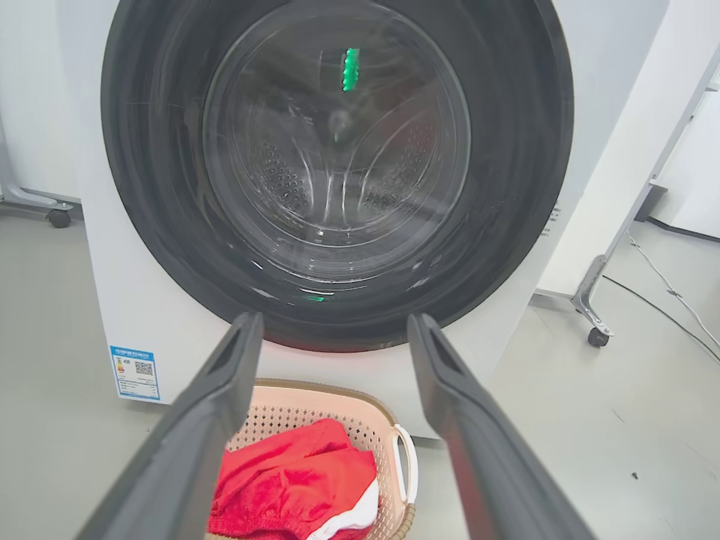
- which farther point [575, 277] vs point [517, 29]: Point [575, 277]
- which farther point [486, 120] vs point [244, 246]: Point [244, 246]
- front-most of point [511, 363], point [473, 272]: Point [473, 272]
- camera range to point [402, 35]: 348 millimetres
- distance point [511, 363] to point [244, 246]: 819 millimetres
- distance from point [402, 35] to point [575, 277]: 1016 millimetres
